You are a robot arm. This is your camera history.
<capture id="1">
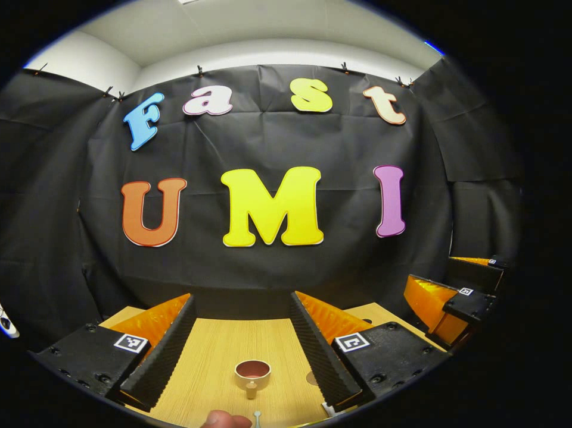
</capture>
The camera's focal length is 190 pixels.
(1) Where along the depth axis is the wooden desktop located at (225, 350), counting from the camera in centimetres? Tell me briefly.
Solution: The wooden desktop located at (225, 350) sits about 38.3 cm away.
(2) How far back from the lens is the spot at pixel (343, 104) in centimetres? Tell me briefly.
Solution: About 66.2 cm.
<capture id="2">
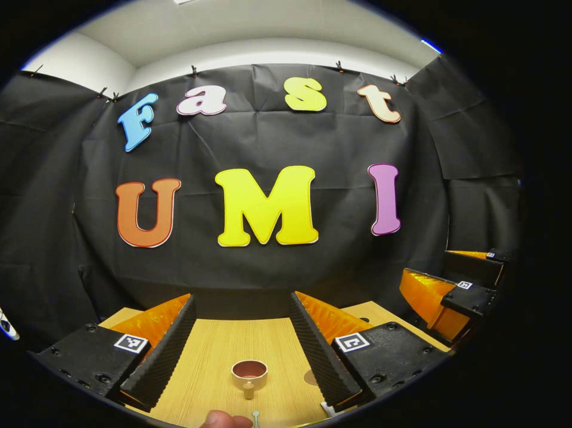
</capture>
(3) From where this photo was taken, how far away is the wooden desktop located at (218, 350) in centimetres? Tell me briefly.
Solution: It's 37.9 cm away.
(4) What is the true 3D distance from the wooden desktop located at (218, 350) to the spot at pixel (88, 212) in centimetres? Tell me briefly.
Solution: The distance is about 72.8 cm.
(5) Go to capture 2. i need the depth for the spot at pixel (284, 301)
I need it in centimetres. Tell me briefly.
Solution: I'd estimate 58.6 cm.
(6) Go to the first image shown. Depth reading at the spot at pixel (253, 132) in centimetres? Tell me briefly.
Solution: 61.2 cm or so.
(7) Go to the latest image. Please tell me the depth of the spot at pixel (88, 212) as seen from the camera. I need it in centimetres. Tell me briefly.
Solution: 42.9 cm, roughly.
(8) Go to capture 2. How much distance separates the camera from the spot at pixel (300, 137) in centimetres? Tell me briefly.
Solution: Around 63.3 cm.
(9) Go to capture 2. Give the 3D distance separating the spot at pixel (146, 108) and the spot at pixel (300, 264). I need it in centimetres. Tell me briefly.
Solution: About 96.6 cm, straight-line.
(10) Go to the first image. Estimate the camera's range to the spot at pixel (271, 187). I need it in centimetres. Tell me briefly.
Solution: Somewhere near 59.7 cm.
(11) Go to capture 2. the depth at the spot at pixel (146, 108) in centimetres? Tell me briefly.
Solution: Close to 55.0 cm.
